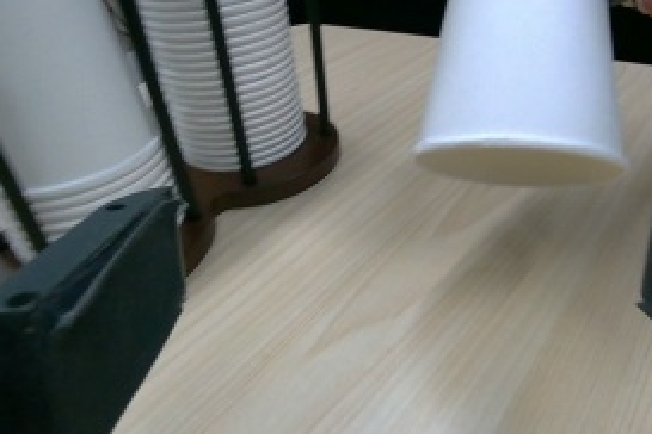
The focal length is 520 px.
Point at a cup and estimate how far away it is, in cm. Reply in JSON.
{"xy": [521, 108], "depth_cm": 16.4}
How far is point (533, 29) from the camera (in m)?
0.170
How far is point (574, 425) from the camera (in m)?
0.161
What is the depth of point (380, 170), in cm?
30.3
